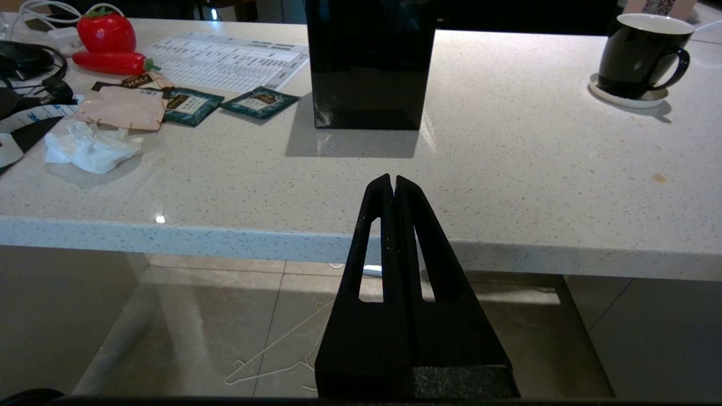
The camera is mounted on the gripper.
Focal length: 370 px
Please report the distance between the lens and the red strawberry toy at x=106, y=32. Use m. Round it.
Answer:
0.54 m.
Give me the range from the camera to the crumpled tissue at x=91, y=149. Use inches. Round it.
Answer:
14 in.
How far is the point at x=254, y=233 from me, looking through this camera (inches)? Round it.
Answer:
13 in.
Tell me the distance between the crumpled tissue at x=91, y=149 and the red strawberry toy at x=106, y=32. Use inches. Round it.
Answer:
12 in.
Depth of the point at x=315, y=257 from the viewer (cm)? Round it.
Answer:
33 cm.
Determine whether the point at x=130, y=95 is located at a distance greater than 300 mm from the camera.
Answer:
Yes.
